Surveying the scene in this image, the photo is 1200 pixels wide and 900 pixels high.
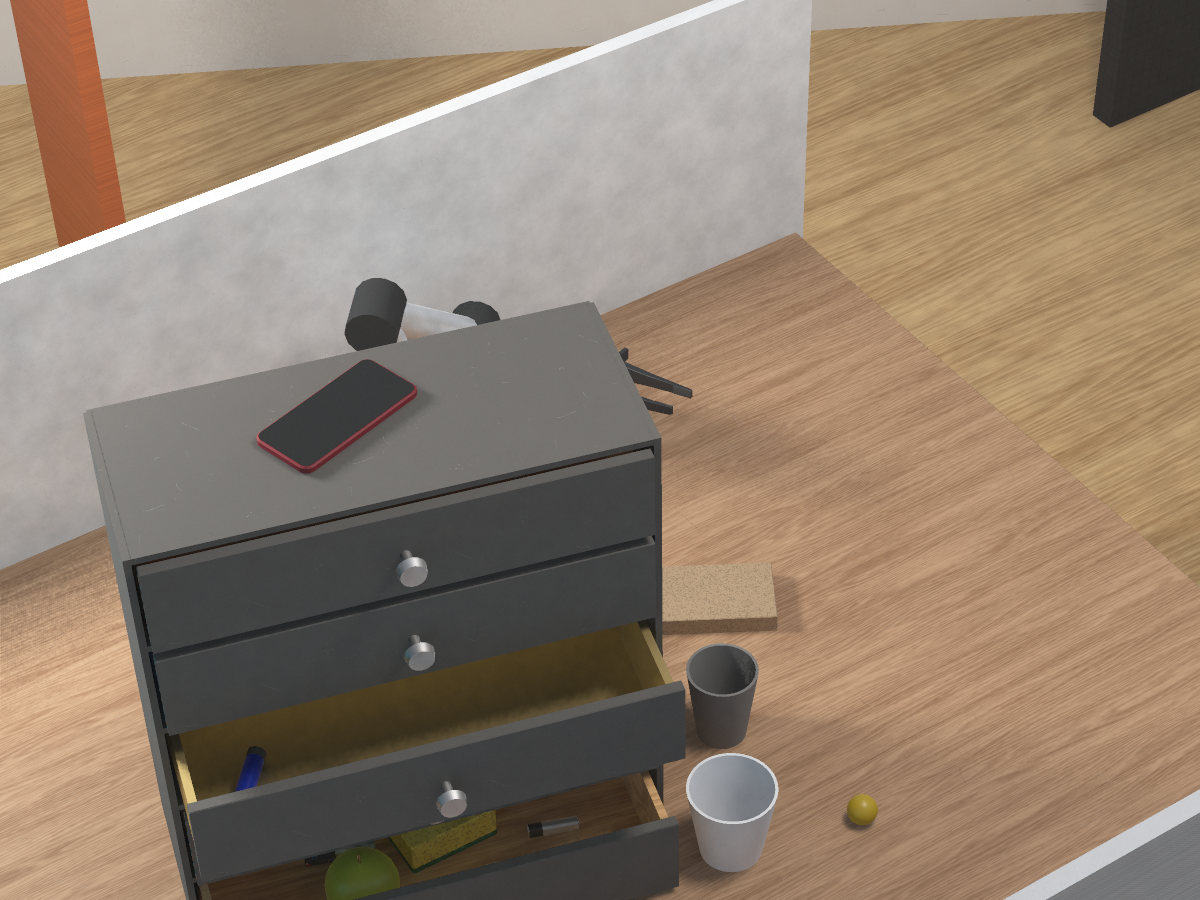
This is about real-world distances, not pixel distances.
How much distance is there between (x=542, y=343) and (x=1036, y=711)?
2.397ft

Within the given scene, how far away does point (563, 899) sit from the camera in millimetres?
2592

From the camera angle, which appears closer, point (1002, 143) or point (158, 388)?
point (158, 388)

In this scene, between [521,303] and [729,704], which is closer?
[729,704]

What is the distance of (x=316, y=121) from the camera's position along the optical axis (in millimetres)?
5115

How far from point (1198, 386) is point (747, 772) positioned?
2.082 m

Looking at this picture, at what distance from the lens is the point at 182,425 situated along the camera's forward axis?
2358mm

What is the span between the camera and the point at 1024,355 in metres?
4.573

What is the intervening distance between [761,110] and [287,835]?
1238mm

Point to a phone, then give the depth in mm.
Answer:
(336, 416), 2351 mm

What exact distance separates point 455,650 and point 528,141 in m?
0.837

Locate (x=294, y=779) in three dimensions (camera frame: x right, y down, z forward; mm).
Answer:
(-266, 287, 2345)

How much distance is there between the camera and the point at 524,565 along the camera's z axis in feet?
7.769

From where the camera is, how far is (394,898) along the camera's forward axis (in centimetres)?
251.2

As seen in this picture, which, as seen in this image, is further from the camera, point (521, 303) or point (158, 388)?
point (521, 303)

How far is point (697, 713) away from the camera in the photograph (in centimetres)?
275.0

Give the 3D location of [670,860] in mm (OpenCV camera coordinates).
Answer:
(68, 398, 2603)

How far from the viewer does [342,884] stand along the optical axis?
256.9 centimetres

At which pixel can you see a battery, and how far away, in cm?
(553, 826), 267.5 cm
